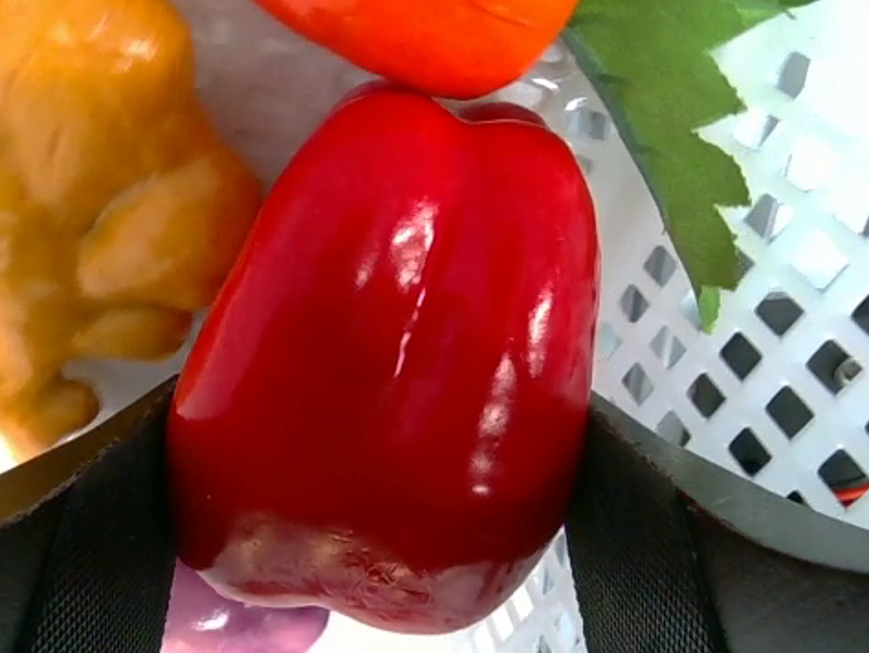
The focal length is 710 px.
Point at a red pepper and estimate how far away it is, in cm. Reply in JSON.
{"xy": [385, 389], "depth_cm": 10.5}
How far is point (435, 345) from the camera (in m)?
0.104
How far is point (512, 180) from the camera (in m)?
0.105
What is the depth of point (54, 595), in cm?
8.7
